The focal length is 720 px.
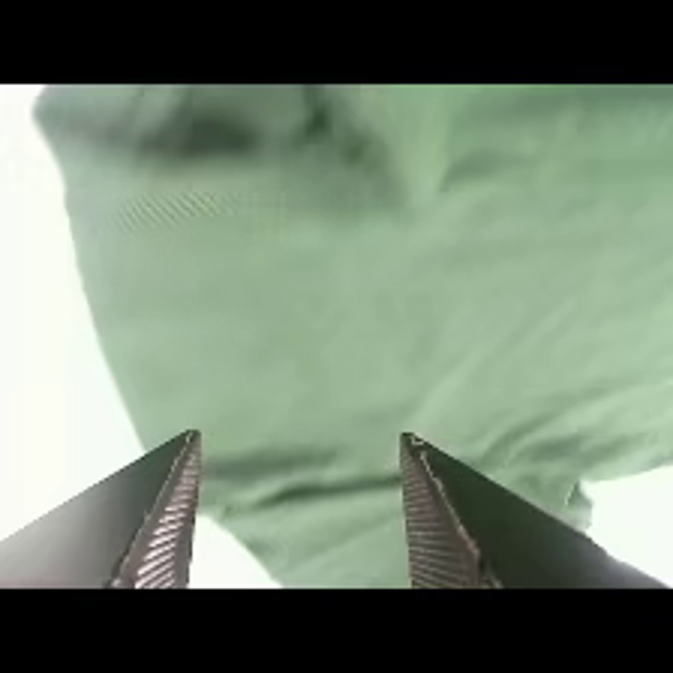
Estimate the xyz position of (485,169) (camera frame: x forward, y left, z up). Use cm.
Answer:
(24.0, -5.7, 5.9)

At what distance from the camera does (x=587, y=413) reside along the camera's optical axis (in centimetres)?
36.5

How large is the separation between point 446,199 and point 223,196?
7.7 cm

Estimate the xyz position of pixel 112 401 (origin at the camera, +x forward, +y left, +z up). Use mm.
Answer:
(254, 71, -19)

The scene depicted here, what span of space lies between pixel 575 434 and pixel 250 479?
0.176m

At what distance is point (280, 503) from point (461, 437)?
0.297 feet

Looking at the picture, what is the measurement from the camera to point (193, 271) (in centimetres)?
22.9

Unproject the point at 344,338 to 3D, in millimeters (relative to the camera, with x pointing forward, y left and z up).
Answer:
(272, -11, 4)

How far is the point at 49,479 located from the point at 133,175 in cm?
13.0

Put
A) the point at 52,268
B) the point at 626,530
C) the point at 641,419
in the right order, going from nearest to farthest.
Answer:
the point at 52,268 < the point at 641,419 < the point at 626,530

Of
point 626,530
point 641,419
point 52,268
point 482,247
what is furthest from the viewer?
point 626,530

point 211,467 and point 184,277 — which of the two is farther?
point 211,467

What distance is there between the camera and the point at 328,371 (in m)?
0.281

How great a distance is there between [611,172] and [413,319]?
8.8 cm

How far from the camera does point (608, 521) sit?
0.464 meters

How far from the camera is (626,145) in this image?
253 millimetres

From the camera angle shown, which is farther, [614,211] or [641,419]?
[641,419]

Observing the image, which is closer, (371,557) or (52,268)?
(52,268)

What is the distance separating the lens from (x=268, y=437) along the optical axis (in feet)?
0.972

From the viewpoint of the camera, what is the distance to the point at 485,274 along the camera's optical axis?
27.5 cm

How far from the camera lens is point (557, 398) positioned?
1.139 ft

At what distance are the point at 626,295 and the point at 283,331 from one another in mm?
155

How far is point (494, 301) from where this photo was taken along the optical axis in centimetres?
28.7
